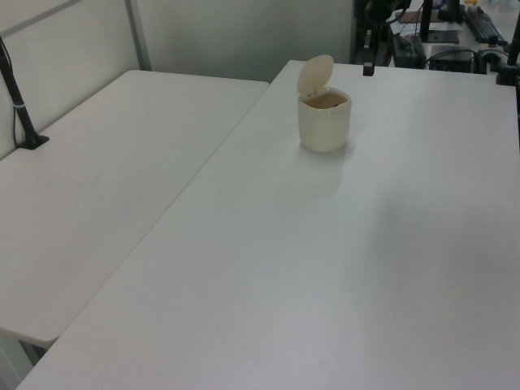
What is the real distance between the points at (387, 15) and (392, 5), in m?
0.020
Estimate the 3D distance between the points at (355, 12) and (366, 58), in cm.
9.6
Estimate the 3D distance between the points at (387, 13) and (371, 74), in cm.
14.2
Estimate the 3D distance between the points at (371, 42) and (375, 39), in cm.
1.6
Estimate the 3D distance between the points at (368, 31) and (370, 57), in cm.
5.9
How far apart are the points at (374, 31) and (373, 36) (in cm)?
0.9
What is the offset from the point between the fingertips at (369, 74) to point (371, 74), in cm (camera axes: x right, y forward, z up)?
0.3, -0.9, -0.2
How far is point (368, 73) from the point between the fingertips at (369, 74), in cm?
1.6
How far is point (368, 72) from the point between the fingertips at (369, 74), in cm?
1.8
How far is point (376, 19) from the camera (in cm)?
95.4
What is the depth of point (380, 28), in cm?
100.6
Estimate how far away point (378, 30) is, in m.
0.987
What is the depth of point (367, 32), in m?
0.975
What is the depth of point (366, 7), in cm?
94.6
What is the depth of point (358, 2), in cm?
95.3
